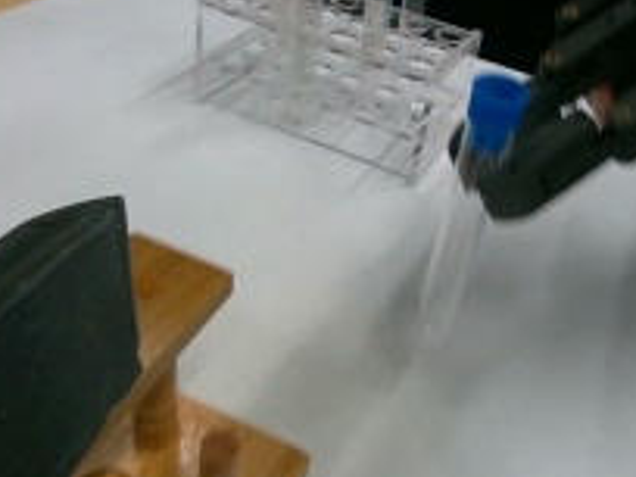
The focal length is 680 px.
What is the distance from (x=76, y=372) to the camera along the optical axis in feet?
0.266

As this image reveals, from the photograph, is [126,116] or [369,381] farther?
[126,116]

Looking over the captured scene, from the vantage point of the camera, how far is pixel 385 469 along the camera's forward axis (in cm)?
25.3

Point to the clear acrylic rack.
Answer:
(335, 60)

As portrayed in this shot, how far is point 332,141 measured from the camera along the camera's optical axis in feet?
1.362

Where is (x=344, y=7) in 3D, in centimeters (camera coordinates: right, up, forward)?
(1.7, 14.5, 41.8)

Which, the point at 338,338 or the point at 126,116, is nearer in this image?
the point at 338,338

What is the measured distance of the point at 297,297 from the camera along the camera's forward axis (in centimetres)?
31.7

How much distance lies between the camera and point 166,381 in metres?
0.216

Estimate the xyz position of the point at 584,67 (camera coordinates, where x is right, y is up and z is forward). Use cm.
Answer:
(9.1, 5.8, 21.9)

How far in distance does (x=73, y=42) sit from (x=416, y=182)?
0.267 m

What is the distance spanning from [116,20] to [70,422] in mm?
494

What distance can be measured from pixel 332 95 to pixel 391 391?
0.650 feet

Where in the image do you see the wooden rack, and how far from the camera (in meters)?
(176, 447), 0.237 meters

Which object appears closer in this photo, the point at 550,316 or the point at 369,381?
the point at 369,381

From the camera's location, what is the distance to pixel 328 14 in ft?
1.316

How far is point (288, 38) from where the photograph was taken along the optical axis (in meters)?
0.398

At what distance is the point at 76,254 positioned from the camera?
80mm

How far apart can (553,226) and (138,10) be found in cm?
36.2
